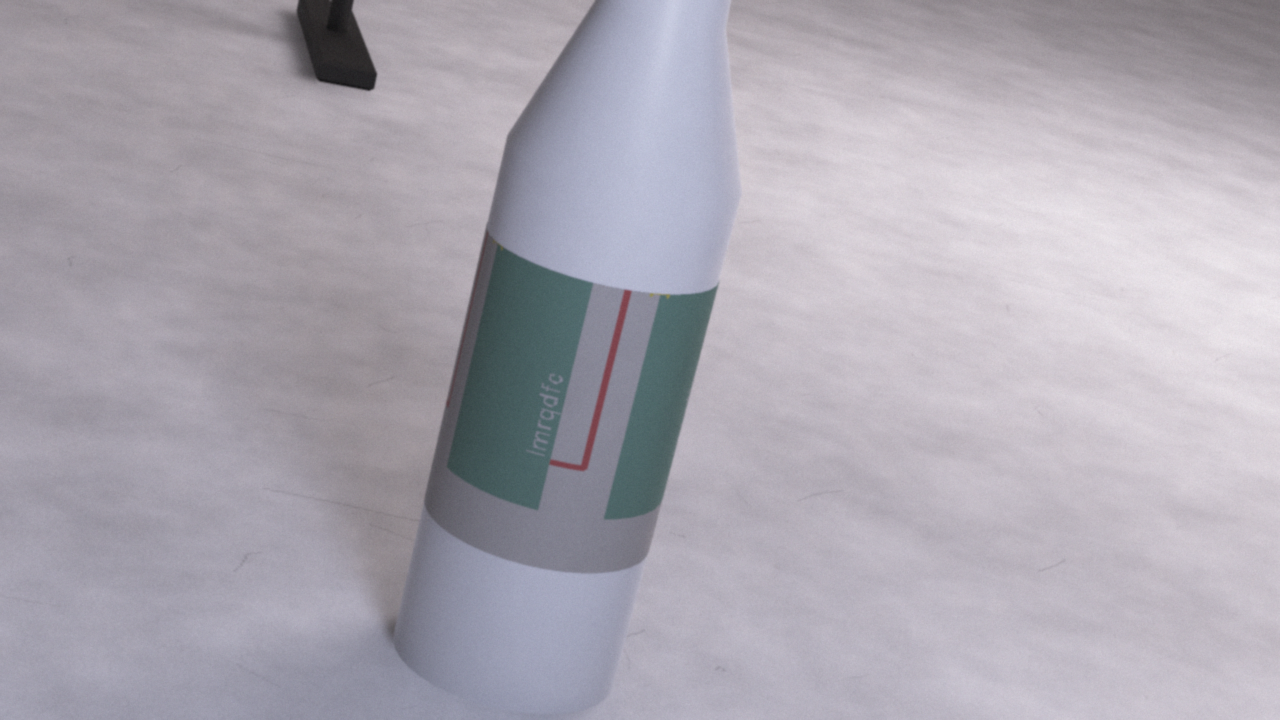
- is the camera less than 40 inches away from point (458, 368)
A) No
B) Yes
- B
- is the camera less than 30 inches away from point (690, 176)
A) Yes
B) No
- A
- is the camera less than 60 inches away from point (436, 389)
A) No
B) Yes
- B
- is the camera less than 60 inches away from point (215, 578)
A) No
B) Yes
- B
- is the camera less than 40 inches away from point (557, 47)
A) Yes
B) No
- B
- is the camera less than 36 inches away from point (663, 339)
A) Yes
B) No
- A
- Camera-to-point (1194, 290) range?
A) 26.3 inches
B) 48.9 inches
- B
